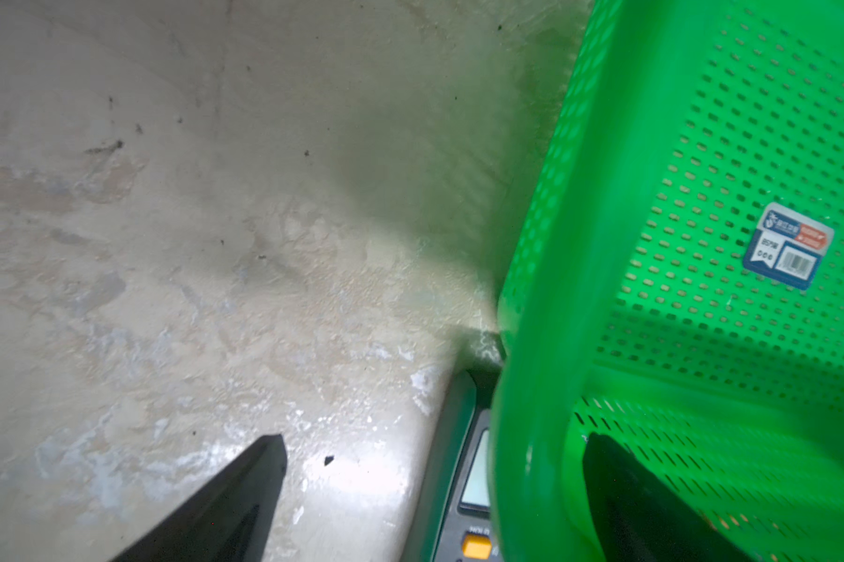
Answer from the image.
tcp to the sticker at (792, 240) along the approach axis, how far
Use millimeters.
100 millimeters
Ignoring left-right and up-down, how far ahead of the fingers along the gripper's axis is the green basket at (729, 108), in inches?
4.5 inches
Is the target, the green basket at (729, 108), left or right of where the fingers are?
Right
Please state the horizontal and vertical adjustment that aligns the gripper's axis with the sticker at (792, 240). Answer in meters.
Right by 0.198 meters, up by 0.024 meters
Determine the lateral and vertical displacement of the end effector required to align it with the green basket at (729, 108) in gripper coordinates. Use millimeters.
Right by 149 millimeters, up by 86 millimeters
